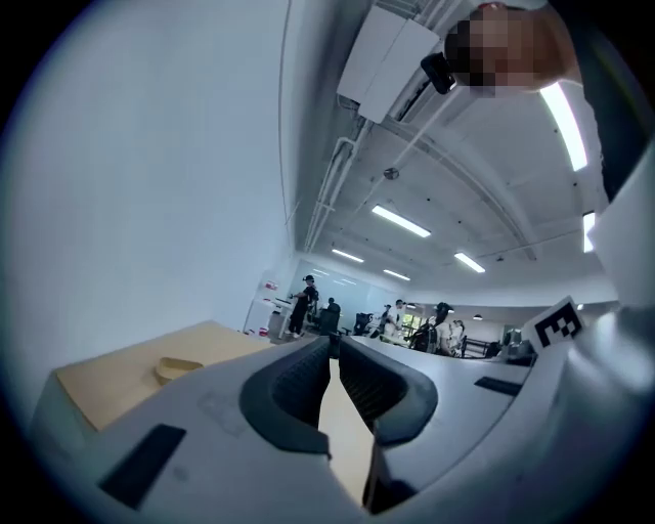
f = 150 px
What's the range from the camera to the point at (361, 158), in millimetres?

About 2299 millimetres

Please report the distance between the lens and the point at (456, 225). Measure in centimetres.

About 286.6 centimetres

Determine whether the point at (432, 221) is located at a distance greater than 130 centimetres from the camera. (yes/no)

Yes

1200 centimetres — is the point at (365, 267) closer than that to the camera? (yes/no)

Yes

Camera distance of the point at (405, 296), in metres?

About 5.136 metres

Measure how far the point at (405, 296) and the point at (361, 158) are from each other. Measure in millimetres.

About 4664 millimetres

